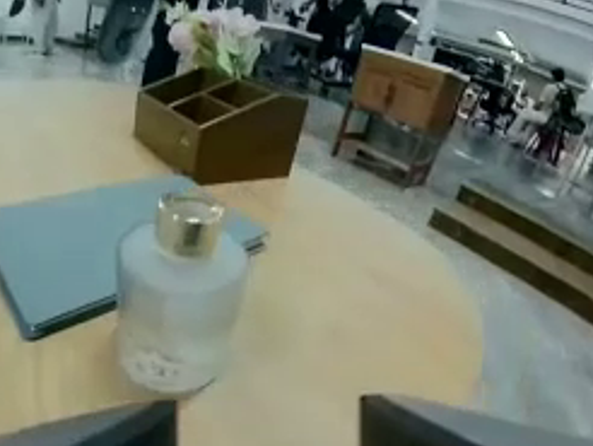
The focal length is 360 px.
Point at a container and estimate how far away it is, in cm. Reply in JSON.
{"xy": [177, 304], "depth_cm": 15.6}
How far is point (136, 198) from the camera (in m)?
0.33
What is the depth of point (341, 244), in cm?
37.2
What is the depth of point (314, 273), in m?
0.32
